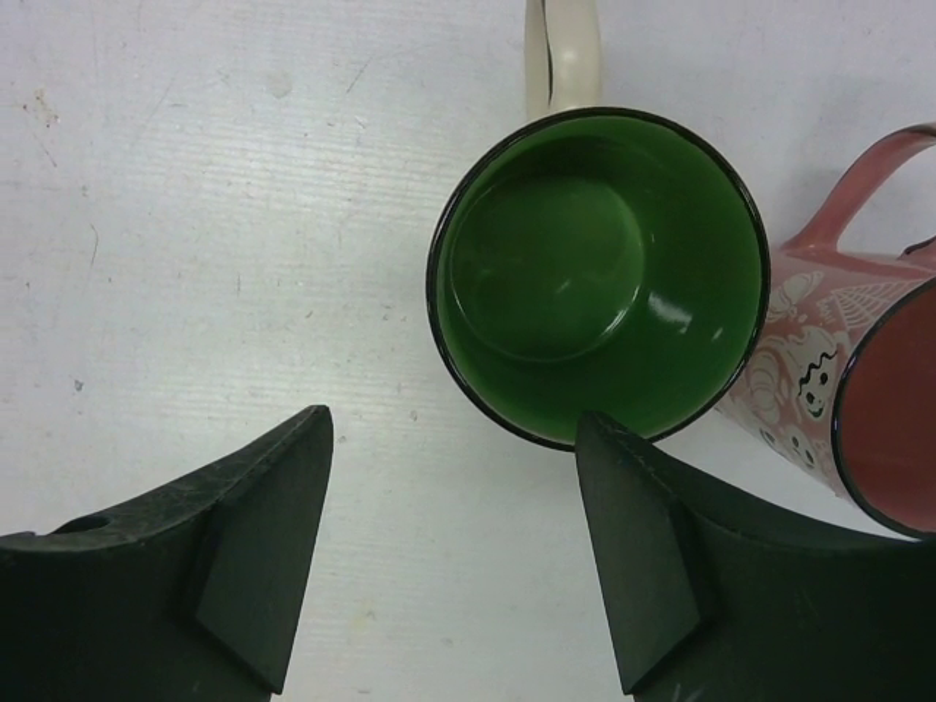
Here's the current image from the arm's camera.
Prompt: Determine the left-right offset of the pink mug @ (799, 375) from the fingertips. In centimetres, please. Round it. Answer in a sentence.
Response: Compared with the fingertips, the pink mug @ (799, 375) sits off to the side by 11 cm right.

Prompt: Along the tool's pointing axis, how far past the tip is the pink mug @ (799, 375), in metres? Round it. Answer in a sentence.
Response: Projected onto the approach axis, the distance from the fingertips to the pink mug @ (799, 375) comes to 0.03 m.

